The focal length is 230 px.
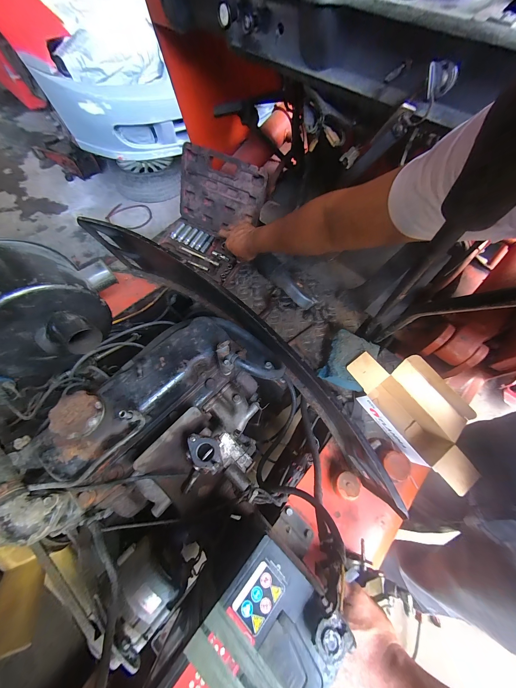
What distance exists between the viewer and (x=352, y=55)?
11.61 inches

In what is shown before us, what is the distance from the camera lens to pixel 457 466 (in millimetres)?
455

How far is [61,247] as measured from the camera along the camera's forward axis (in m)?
1.745

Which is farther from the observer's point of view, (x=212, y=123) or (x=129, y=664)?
(x=212, y=123)

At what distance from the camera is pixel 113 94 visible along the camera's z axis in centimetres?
117.5

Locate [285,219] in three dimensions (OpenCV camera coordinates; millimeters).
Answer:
(53, -244, 459)

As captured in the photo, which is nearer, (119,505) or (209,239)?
(119,505)

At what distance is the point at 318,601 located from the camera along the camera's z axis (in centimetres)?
24.2

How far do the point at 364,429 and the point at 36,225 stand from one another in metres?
2.577

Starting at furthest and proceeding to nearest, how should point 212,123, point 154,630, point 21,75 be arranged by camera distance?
point 21,75 → point 212,123 → point 154,630

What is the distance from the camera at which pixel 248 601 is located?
240 mm

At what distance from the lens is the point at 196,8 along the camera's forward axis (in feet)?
1.316

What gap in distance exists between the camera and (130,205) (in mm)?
2001

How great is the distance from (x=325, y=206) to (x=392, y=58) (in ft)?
0.532

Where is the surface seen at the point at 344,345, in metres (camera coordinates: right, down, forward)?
(0.200, 0.003, 0.543)

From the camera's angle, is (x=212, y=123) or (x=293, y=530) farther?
(x=212, y=123)

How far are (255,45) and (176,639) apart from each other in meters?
0.908

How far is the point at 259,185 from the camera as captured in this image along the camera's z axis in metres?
0.633

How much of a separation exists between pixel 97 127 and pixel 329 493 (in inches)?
79.93

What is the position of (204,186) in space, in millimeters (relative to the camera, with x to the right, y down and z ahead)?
(-159, -473, 701)

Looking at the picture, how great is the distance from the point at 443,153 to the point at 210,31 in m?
0.528

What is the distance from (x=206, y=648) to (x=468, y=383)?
70.9 centimetres

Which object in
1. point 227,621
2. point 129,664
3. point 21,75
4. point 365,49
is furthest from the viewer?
point 21,75
